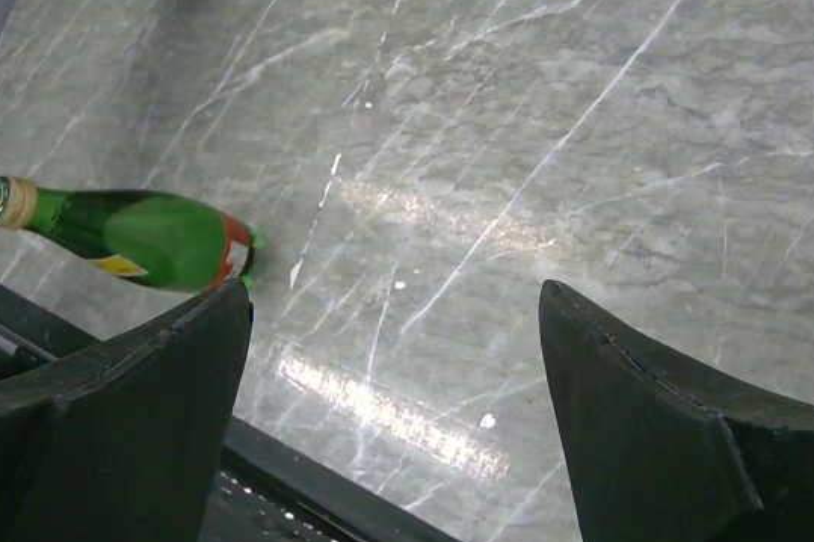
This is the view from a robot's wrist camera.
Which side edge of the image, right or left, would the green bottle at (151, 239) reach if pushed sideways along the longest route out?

Right

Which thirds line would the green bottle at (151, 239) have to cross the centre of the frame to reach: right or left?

Right

